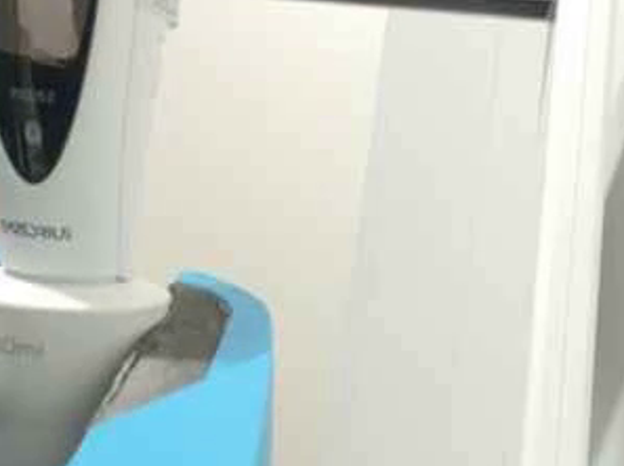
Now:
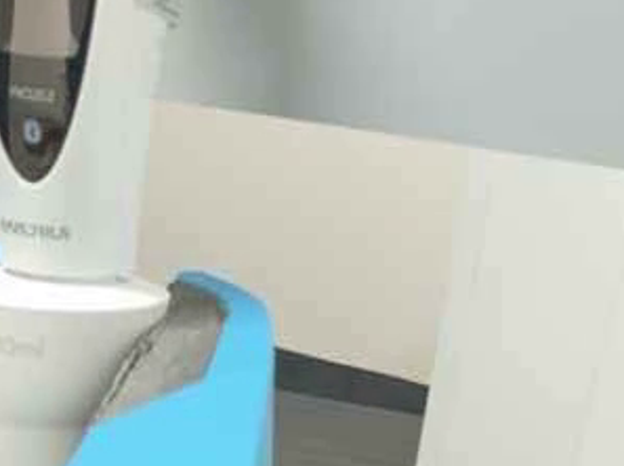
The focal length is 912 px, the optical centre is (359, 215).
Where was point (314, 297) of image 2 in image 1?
hidden
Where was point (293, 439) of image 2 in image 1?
out of view
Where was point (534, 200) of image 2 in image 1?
[412, 199]
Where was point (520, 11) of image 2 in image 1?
out of view
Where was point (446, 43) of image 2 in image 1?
out of view
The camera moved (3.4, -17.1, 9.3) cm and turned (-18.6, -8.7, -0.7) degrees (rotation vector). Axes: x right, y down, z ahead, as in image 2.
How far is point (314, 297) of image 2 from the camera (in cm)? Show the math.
In image 1: hidden, so can't triangulate
Depth by eye ~ 109.2 cm
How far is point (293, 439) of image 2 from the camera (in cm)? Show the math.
In image 1: out of view, so can't triangulate
Depth by eye ~ 67.9 cm
